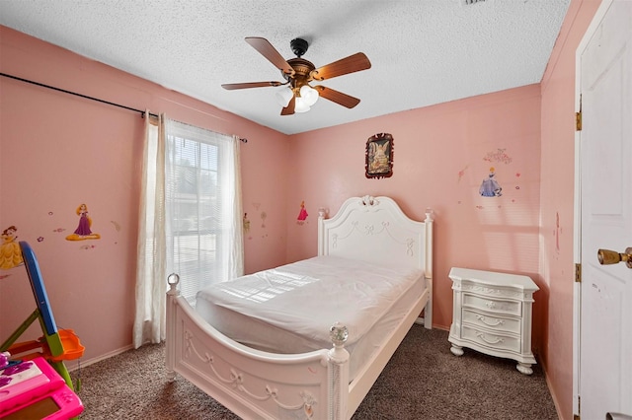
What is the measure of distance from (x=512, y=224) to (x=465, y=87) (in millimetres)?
1447

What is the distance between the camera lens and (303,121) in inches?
144

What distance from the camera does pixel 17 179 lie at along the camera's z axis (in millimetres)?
1820

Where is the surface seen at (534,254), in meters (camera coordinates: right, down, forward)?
(2.09, 0.43, 2.47)

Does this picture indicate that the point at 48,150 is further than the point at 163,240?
No

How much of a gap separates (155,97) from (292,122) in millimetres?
1705

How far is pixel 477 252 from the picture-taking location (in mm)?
2734

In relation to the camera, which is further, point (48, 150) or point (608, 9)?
point (48, 150)

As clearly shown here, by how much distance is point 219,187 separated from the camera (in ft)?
10.4

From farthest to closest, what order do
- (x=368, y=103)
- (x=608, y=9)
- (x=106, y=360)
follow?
1. (x=368, y=103)
2. (x=106, y=360)
3. (x=608, y=9)

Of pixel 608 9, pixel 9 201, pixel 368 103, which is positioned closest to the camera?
pixel 608 9

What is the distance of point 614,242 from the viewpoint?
37.6 inches

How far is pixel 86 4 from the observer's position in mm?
1602

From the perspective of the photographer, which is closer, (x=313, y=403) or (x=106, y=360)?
(x=313, y=403)

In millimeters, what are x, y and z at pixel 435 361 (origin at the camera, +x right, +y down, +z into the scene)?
(1040, 1314, 2238)

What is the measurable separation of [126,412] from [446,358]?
244 cm

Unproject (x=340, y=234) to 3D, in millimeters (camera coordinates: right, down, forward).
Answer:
(332, 332, 3539)

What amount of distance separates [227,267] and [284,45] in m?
2.49

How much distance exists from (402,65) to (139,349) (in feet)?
11.4

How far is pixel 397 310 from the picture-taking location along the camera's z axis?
2.01 metres

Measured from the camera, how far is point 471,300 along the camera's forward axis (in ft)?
7.54

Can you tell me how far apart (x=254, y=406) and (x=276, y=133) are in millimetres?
3504

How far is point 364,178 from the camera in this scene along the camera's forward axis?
3.50 m
